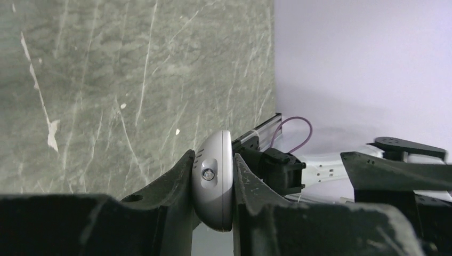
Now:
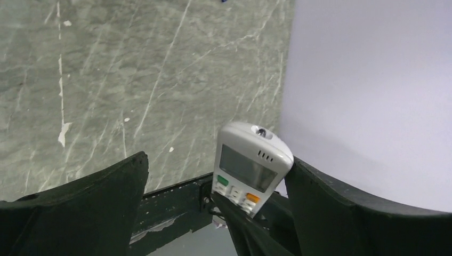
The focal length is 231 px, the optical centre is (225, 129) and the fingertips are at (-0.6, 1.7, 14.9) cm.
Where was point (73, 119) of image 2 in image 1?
[60, 116]
